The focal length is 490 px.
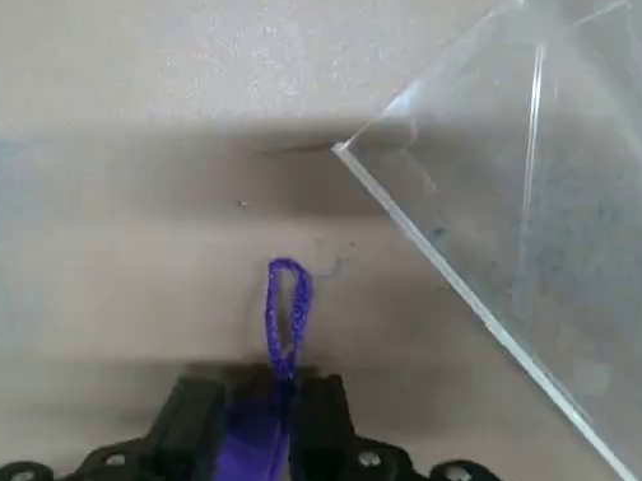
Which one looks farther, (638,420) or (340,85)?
(638,420)

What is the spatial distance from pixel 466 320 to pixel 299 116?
0.285ft

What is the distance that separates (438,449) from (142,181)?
0.141 metres

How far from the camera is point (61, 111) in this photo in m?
0.153

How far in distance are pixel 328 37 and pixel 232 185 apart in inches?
2.11

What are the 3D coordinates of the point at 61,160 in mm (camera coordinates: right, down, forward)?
(-85, -26, 157)

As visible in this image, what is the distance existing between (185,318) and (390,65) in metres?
0.107

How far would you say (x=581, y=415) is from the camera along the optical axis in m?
0.176

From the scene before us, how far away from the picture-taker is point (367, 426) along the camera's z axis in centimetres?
17.9

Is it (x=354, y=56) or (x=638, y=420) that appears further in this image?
(x=638, y=420)

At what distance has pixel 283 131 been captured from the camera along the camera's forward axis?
15.4 cm

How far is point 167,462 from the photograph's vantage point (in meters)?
0.101

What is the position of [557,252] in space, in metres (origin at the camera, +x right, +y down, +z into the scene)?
(0.075, 0.004, 0.161)

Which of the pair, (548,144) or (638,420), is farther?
(638,420)

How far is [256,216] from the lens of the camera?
16.1 cm

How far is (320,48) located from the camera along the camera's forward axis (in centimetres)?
14.8

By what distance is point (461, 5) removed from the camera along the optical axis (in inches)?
5.68
